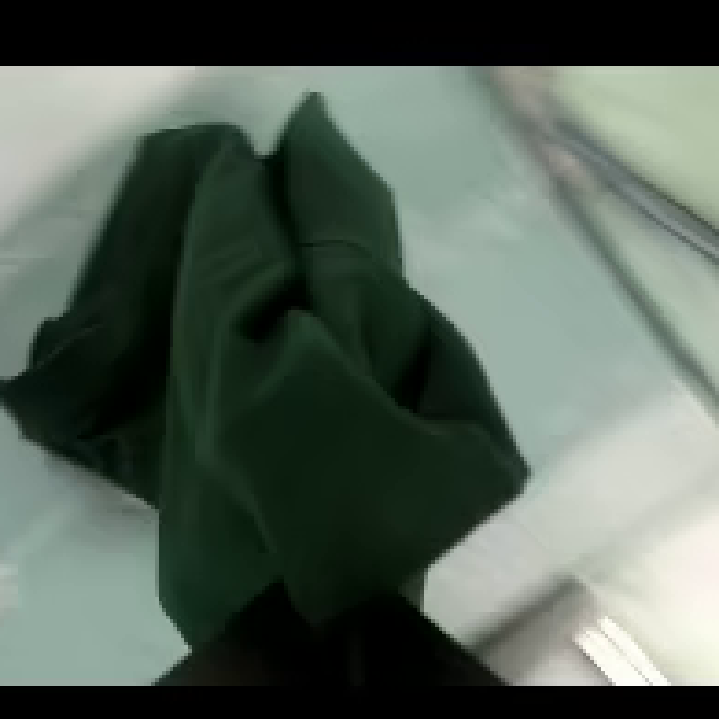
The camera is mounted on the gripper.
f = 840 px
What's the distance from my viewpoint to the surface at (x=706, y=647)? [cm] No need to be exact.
42
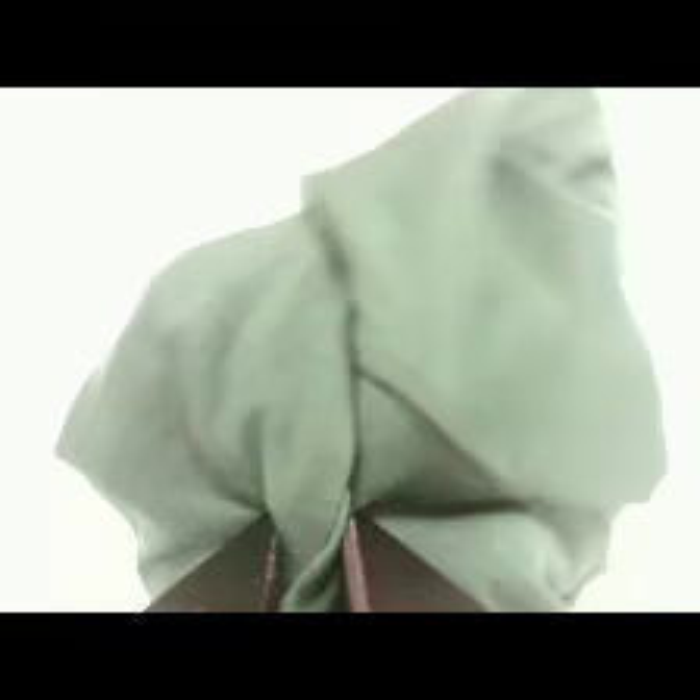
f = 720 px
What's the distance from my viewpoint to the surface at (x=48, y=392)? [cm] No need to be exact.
42
